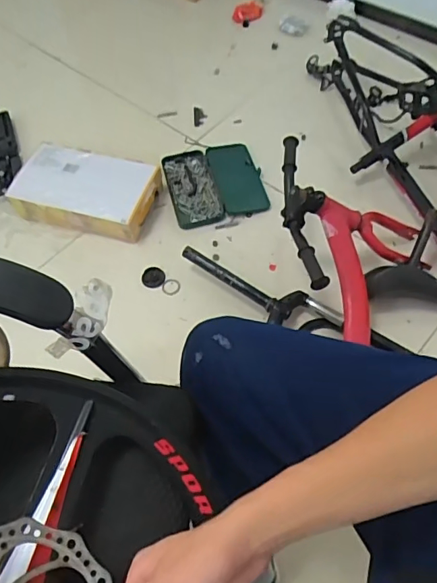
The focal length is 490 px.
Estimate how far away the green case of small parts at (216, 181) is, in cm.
131.5
